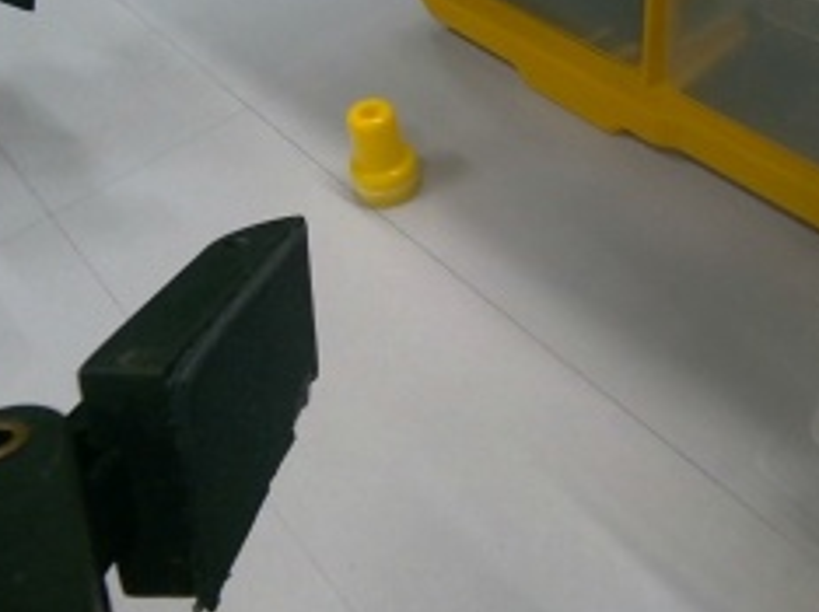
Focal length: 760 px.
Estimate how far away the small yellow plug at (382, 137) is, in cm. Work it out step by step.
Actual size ≈ 3.9 cm
Edges: (380, 98), (387, 203)
Apparent size = √((387 − 380)² + (203 − 98)²) = 105 px
Depth = focal length × actual size ÷ apparent size = 760 × 3.9 ÷ 105 = 28.2 cm
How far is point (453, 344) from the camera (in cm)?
25.0
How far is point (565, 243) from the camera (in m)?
0.276
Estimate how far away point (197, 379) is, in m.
0.066
